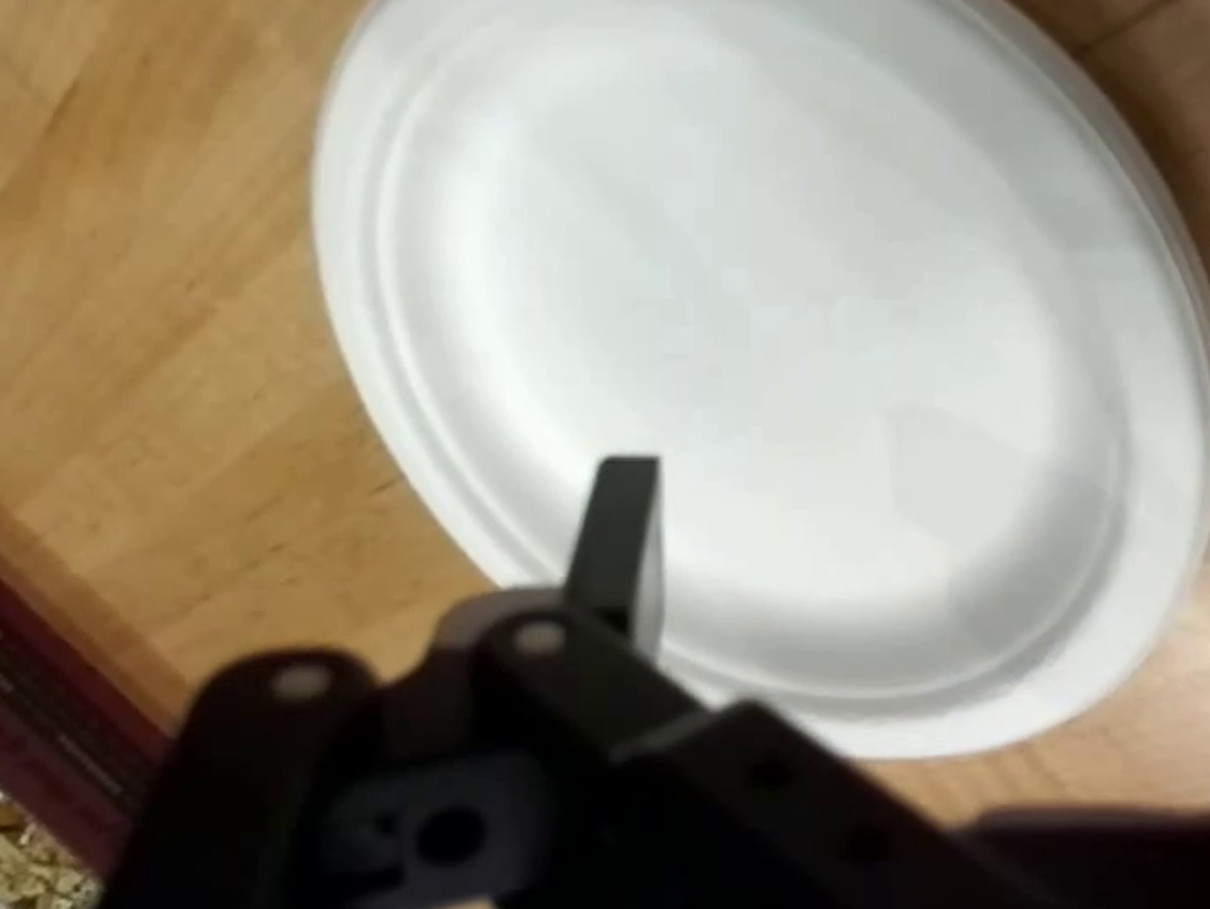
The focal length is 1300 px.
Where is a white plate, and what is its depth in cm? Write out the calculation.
Position in the image: (751, 233)
Endpoints: (338, 61), (1205, 536)
Apparent size = √((1205 - 338)² + (536 - 61)²) = 989 px
Actual size ≈ 14.4 cm
Depth = focal length · actual size / apparent size = 1300 · 14.4 / 989 = 18.9 cm
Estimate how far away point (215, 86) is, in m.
0.242
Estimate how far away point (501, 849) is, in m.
0.114
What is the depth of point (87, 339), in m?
0.308
